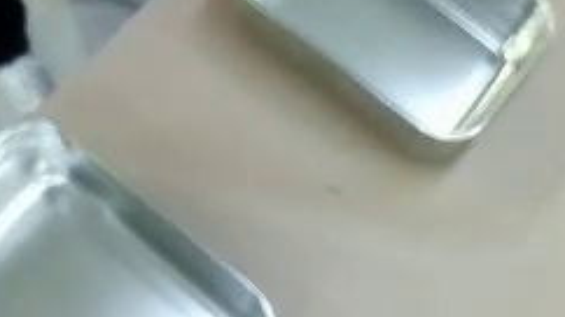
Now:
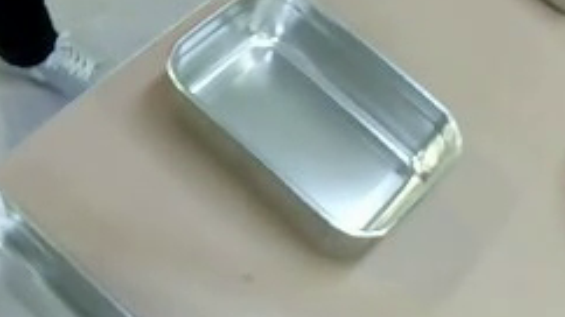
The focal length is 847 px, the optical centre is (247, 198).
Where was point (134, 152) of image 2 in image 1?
[201, 66]
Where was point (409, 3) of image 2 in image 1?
out of view
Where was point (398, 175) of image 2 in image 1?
[488, 66]
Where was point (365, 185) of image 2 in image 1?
[453, 79]
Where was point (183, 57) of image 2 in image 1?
out of view
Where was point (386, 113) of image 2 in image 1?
out of view
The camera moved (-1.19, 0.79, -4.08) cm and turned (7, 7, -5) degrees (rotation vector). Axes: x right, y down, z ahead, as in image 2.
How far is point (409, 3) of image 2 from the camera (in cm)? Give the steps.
Same point in image 1: out of view, so can't triangulate
Depth by eye ~ 67.7 cm
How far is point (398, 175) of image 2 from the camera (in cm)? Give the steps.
Same point in image 1: (488, 66)
Lens distortion: too large to triangulate
Depth by eye ~ 59.3 cm
